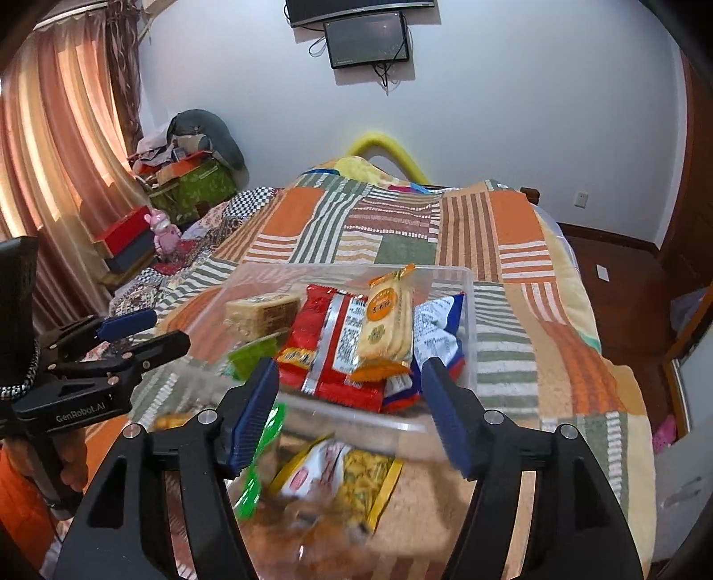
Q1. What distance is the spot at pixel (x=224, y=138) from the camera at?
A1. Approximately 1.371 meters.

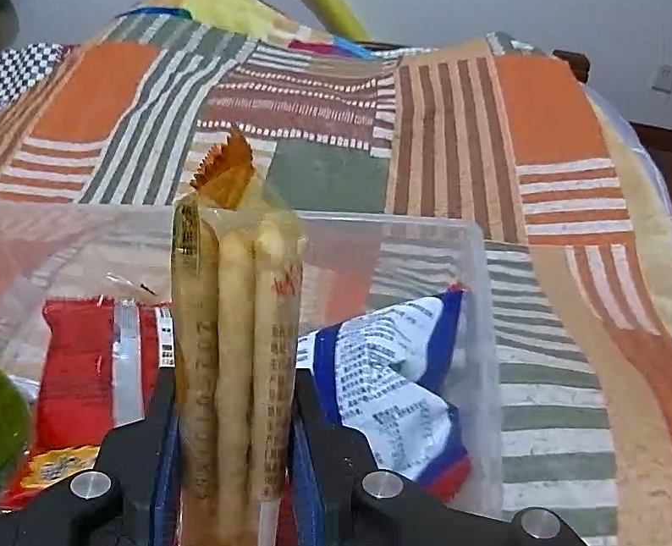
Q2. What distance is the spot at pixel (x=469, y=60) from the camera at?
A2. Approximately 0.577 meters.

